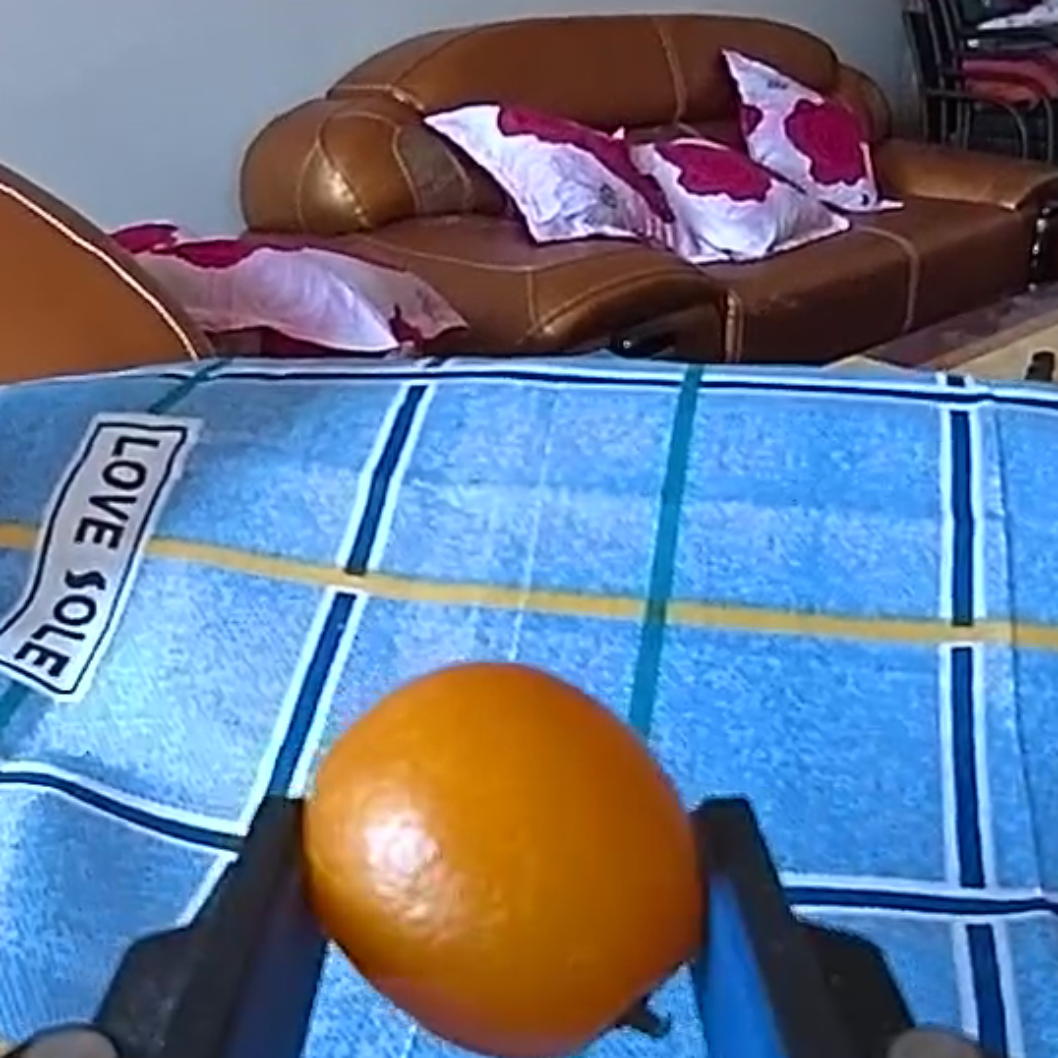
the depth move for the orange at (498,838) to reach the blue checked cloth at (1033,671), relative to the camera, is farther
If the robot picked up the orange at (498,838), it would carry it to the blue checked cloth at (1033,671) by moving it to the right in the frame.
